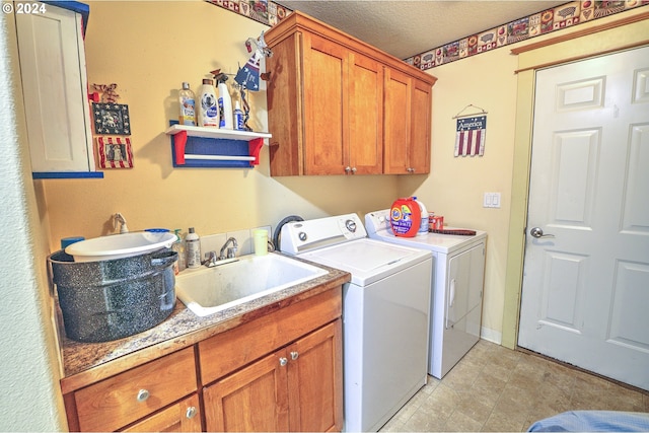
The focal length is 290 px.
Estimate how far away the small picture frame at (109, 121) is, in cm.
128.4
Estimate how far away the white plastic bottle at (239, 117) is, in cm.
156.8
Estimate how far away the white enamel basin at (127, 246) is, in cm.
96.6
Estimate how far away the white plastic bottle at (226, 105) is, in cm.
150.5
